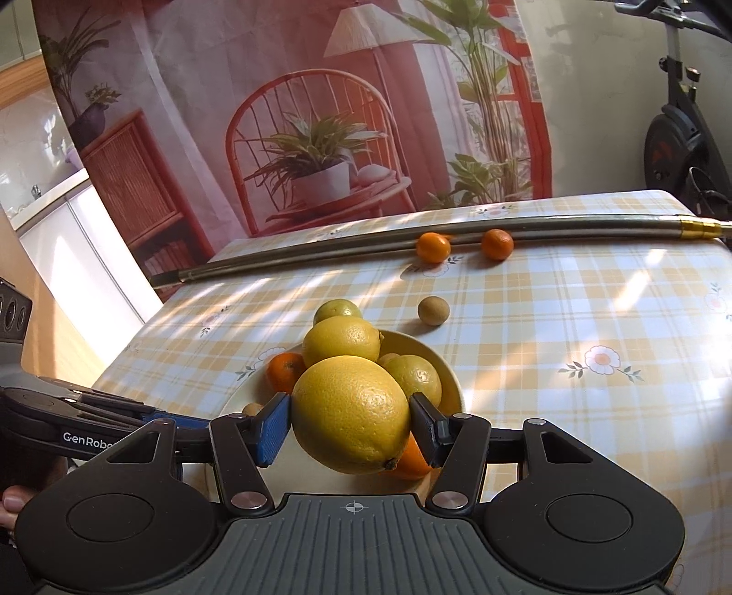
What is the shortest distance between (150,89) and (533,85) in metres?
1.007

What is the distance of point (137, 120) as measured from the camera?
566mm

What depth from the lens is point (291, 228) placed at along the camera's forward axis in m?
0.817

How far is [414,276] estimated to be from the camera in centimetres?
38.7

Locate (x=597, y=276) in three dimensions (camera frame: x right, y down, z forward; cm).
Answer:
(24.9, -4.4, 27.8)

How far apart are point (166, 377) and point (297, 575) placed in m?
0.423

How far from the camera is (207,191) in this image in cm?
71.5

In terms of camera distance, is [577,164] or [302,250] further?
[577,164]

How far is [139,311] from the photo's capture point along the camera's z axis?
1.259m

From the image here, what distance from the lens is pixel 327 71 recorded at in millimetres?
622

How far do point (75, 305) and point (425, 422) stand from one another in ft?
4.521

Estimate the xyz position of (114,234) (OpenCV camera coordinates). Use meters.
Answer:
(-0.954, -0.347, 1.114)

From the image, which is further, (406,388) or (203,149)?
(203,149)

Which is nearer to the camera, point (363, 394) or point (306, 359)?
point (363, 394)

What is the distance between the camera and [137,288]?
123.6 cm

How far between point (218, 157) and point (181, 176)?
0.099 meters

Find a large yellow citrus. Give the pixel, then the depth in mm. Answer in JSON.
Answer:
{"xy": [351, 415], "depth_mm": 113}

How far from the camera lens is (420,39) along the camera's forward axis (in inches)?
23.97
